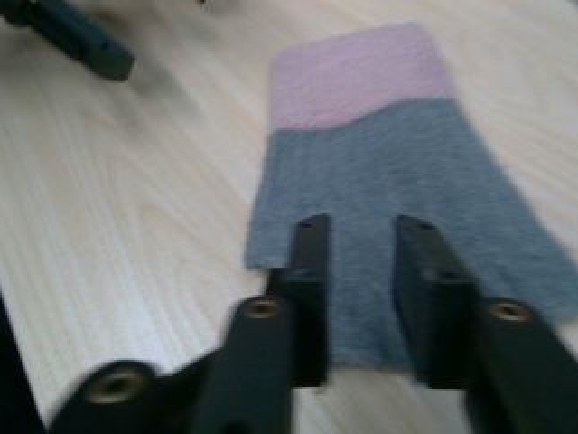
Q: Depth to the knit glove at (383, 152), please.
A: approx. 6.7 inches
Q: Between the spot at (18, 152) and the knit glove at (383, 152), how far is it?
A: approx. 7.9 inches
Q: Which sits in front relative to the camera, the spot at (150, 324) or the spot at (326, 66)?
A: the spot at (150, 324)
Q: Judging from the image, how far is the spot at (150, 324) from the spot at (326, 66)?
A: approx. 5.9 inches
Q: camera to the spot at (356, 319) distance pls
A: approx. 5.0 inches
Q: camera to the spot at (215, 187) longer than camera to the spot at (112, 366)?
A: yes
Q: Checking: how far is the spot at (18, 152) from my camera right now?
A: approx. 9.0 inches
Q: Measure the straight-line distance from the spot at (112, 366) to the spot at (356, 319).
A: approx. 3.2 inches
